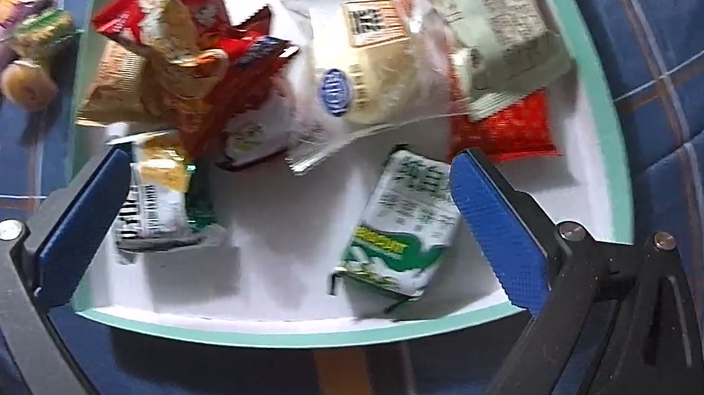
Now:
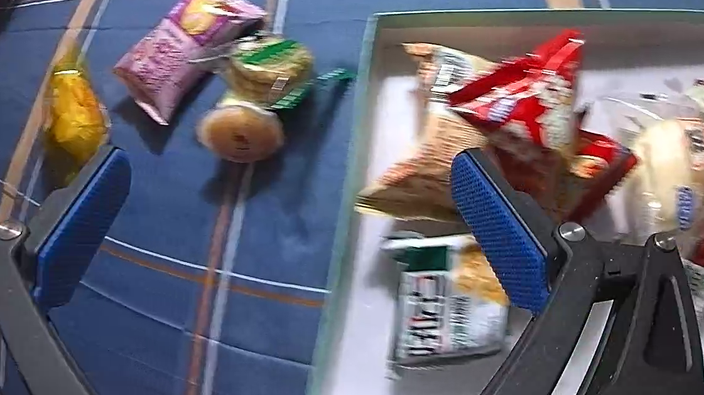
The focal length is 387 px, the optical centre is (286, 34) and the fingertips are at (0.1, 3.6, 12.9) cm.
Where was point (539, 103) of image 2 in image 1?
[141, 11]
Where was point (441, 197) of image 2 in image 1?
[124, 102]
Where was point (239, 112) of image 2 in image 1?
[18, 69]
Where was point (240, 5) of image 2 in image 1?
out of view
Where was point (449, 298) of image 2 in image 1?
[140, 186]
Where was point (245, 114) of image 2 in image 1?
[22, 69]
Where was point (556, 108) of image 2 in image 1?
[151, 12]
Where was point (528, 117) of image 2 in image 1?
[133, 24]
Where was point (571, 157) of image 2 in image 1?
[185, 52]
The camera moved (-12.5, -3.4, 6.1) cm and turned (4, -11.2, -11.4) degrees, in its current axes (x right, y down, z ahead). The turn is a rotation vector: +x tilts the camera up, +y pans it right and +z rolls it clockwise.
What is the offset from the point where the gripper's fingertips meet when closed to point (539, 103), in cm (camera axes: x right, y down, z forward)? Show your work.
In image 1: (141, 11)
Lens distortion: too large to triangulate
Depth ~ 12.1 cm
Right of the camera ~ 9.5 cm
Down from the camera ~ 2.6 cm
Offset = (right, down, depth) - fingertips = (9.5, 2.6, 12.1) - (0.1, 3.6, 12.9) = (9.4, -1.0, -0.8) cm
Is that point where the fingertips would close? no
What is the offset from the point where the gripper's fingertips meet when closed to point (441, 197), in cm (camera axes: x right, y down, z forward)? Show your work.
In image 1: (124, 102)
Lens distortion: too large to triangulate
Depth ~ 15.0 cm
Right of the camera ~ 6.8 cm
Down from the camera ~ 7.2 cm
Offset = (right, down, depth) - fingertips = (6.8, 7.2, 15.0) - (0.1, 3.6, 12.9) = (6.7, 3.6, 2.1) cm
Is that point where the fingertips would close? no
